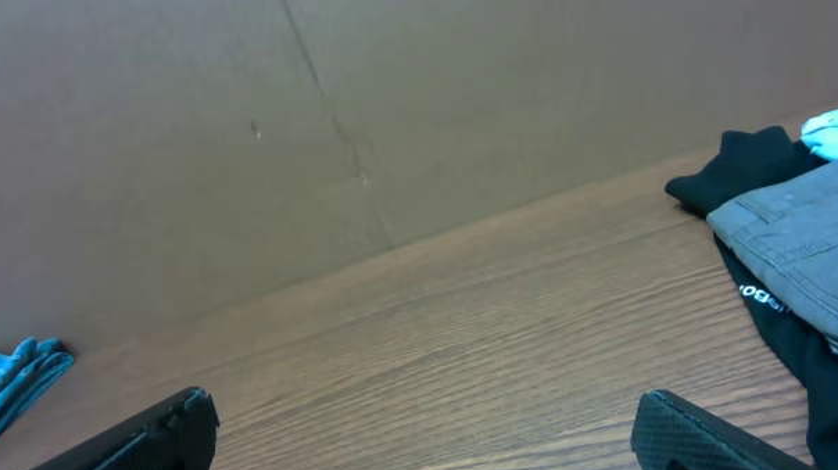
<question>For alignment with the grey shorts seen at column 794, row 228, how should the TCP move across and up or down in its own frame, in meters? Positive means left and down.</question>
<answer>[-0.276, 0.054]</answer>
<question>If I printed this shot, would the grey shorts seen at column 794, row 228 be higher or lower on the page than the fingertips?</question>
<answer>higher</answer>
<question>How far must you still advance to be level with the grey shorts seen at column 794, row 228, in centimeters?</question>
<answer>24.1</answer>
